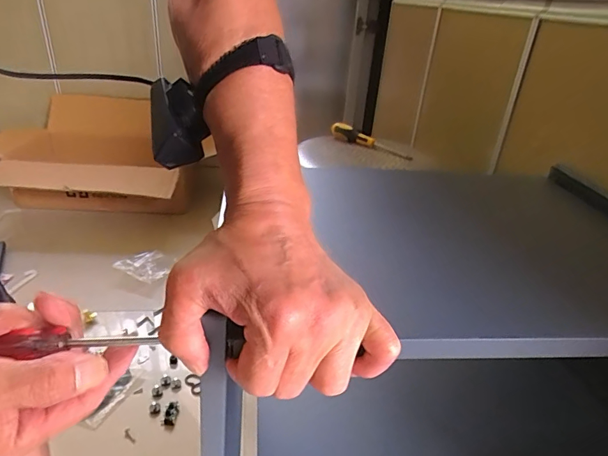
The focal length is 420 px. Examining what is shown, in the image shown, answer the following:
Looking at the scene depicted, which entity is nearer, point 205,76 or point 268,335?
point 268,335

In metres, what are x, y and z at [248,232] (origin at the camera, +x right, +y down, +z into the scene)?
(-0.032, 0.003, 0.245)

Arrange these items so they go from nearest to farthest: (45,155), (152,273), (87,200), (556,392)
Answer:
(556,392) < (152,273) < (87,200) < (45,155)

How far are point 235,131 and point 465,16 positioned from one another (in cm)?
81.6

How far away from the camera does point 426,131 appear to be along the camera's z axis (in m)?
1.026

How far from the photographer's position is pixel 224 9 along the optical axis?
297mm

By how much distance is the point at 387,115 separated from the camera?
1.464 meters

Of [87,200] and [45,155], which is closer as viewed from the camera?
[87,200]

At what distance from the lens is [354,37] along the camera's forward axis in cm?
175.0

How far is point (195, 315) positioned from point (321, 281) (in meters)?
0.071

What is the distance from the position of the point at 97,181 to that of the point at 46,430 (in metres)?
1.230

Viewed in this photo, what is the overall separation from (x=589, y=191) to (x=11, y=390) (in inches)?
20.66

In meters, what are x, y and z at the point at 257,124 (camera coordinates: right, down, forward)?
(-0.031, -0.068, 0.282)

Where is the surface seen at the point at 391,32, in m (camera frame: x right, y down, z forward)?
(0.294, -0.658, 1.433)

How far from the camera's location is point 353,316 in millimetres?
236

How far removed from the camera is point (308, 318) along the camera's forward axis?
21.7cm

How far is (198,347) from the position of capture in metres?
0.230

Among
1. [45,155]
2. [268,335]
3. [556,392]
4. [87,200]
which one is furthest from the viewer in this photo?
[45,155]

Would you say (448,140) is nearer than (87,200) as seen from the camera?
Yes

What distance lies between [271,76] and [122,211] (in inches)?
53.59

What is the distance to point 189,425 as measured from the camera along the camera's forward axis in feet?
2.679

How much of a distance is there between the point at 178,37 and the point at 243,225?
0.166m

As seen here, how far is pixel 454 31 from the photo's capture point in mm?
925
